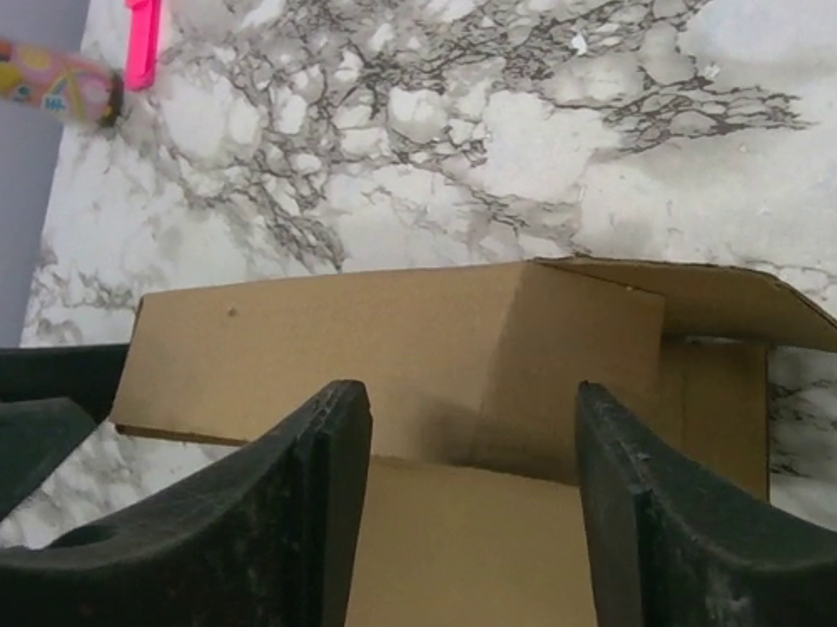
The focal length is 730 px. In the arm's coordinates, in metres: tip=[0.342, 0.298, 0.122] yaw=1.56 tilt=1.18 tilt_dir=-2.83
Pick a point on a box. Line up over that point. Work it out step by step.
Box: at (473, 343)
Going straight down, the gripper lands at: (486, 398)
Gap right in the picture ≈ -0.005 m
Gap up in the picture ≈ 0.013 m
Picture right, in the arm's axes = (cos(yaw), sin(yaw)) = (cos(1.56), sin(1.56)) = (0.011, 1.000)
Picture up, in the arm's axes = (-sin(yaw), cos(yaw)) = (-1.000, 0.011)
Move = gap right × picture right + gap up × picture up = -0.005 × (0.011, 1.000) + 0.013 × (-1.000, 0.011) = (-0.013, -0.005) m
New position = tip + move = (0.342, 0.298) + (-0.013, -0.005) = (0.329, 0.293) m
Length of the move = √((-0.013)² + (-0.005)²) = 0.014 m
Lined up before the move (within 0.02 m)? 0.014 < 0.02, so yes
